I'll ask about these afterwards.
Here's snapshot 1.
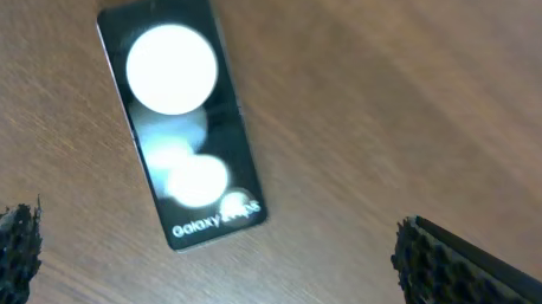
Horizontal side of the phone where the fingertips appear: right
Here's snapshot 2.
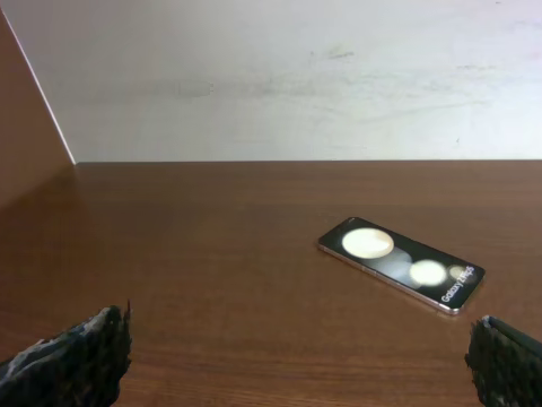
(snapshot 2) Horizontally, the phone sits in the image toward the right.
